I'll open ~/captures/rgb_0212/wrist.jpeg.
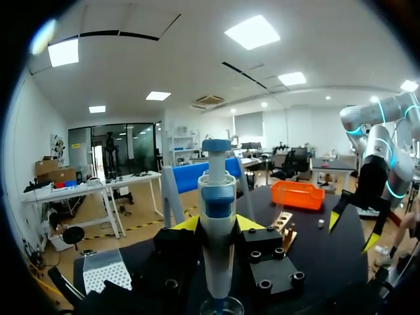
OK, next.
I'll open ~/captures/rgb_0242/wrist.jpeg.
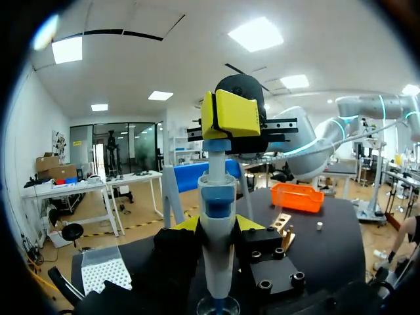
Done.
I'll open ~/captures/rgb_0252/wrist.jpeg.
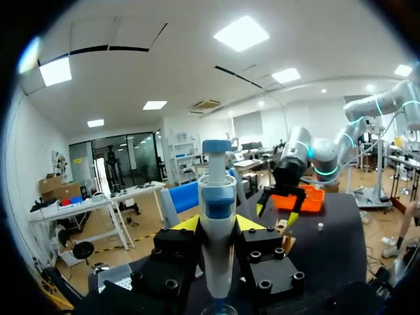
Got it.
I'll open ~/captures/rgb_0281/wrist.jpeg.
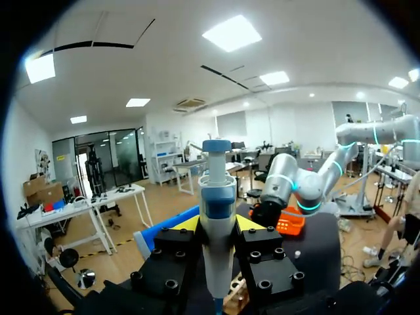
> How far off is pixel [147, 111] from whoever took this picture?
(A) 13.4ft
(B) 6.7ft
(A)
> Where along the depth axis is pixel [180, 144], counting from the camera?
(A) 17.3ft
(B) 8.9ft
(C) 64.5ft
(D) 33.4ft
(A)
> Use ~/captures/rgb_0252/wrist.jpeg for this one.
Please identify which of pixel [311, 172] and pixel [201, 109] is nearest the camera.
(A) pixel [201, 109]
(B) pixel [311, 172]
(B)
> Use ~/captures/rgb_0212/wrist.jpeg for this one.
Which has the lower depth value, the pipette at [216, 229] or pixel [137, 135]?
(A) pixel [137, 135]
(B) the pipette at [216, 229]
(B)
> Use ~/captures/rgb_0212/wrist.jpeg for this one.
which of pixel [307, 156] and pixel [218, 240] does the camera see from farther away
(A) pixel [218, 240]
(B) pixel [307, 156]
(B)
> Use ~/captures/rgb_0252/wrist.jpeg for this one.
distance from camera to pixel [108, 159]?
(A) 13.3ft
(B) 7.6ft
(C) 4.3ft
(B)
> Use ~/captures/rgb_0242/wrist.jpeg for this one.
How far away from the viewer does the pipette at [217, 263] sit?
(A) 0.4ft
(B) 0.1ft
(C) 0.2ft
(A)
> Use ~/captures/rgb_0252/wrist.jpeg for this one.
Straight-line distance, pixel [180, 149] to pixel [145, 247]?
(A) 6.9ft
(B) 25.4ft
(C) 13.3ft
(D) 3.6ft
(C)
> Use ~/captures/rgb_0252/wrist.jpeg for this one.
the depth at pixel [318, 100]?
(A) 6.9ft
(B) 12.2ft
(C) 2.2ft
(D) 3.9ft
(B)
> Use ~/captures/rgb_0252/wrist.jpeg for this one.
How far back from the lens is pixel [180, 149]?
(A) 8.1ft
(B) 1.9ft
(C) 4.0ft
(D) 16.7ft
(D)
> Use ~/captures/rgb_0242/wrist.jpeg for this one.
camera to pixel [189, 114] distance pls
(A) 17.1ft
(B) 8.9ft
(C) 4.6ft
(A)
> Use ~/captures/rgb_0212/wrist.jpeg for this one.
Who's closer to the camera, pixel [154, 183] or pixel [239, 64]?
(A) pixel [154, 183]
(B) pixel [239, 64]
(B)
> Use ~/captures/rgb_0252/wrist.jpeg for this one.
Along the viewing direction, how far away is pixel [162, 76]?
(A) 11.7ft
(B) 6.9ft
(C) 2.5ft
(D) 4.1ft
(B)
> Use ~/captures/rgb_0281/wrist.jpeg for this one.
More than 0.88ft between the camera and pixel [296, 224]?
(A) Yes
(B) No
(A)
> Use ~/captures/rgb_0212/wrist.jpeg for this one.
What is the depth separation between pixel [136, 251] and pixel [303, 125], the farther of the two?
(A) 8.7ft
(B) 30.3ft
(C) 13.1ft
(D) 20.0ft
(C)
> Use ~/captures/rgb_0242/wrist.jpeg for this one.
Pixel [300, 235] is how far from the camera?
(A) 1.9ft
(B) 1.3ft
(B)
